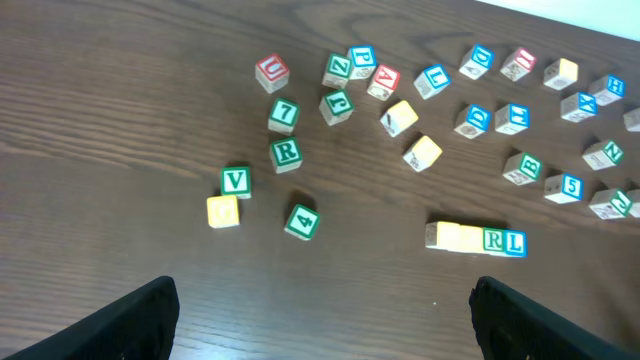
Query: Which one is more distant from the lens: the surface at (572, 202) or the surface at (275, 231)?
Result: the surface at (572, 202)
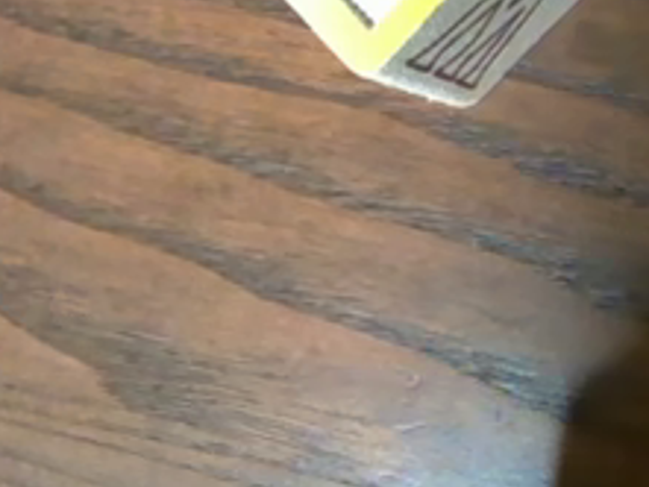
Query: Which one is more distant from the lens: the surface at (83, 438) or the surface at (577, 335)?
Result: the surface at (83, 438)
